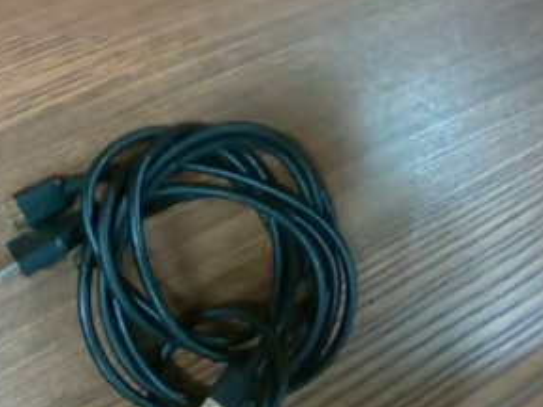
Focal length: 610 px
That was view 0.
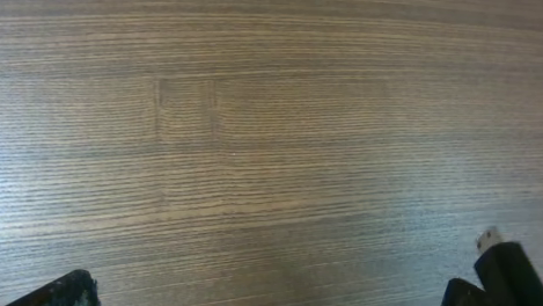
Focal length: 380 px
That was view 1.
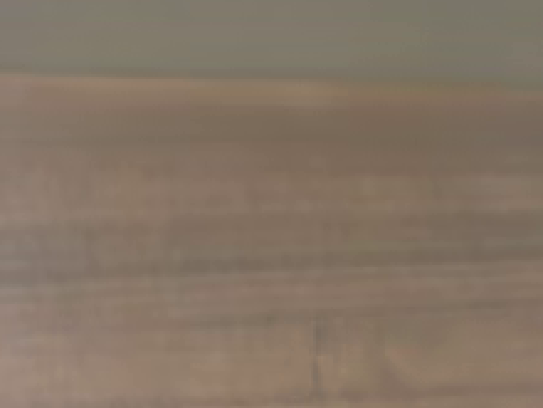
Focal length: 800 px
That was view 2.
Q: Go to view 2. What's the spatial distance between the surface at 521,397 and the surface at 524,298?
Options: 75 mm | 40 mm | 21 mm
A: 75 mm
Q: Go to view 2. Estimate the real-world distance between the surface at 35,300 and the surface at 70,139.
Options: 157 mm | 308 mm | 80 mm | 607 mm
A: 157 mm
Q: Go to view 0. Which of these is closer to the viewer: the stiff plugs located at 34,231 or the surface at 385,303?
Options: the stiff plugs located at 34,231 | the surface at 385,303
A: the stiff plugs located at 34,231
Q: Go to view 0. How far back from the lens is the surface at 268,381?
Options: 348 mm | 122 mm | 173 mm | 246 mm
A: 246 mm
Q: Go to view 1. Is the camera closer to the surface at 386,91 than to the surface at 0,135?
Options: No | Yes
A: No
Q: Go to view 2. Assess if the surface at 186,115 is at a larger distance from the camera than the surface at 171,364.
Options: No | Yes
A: Yes
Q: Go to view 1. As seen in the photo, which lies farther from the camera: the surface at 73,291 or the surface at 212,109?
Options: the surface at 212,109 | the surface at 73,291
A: the surface at 212,109
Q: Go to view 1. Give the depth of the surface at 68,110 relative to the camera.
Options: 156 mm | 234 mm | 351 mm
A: 234 mm
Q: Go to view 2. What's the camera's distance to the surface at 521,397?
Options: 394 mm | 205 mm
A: 394 mm
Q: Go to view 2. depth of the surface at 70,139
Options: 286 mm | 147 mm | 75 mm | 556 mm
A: 556 mm
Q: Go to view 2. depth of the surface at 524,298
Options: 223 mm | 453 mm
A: 453 mm
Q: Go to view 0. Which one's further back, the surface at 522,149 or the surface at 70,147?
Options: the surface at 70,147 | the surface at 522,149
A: the surface at 522,149
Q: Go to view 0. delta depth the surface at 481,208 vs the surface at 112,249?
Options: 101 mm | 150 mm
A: 101 mm
